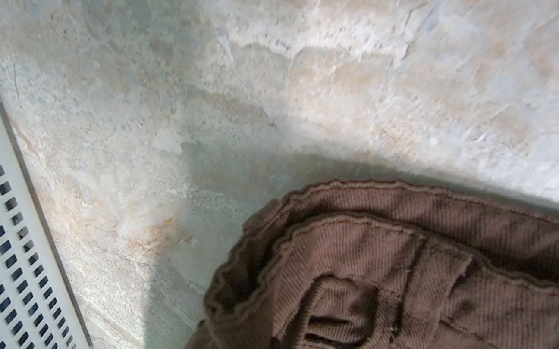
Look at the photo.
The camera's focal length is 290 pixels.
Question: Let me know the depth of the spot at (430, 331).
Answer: The camera is 0.120 m from the spot at (430, 331).

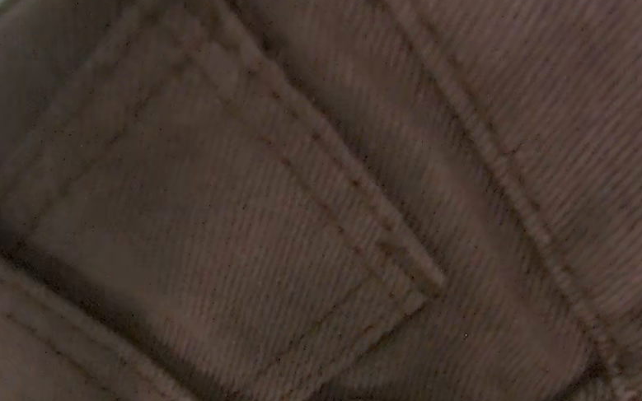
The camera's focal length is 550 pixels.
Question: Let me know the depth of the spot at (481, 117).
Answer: The camera is 0.080 m from the spot at (481, 117).

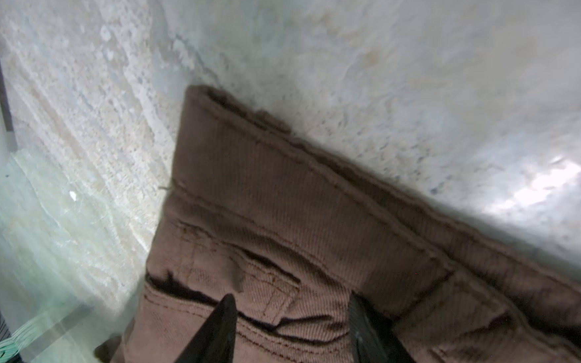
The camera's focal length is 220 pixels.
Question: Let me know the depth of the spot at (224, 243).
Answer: The camera is 0.094 m from the spot at (224, 243).

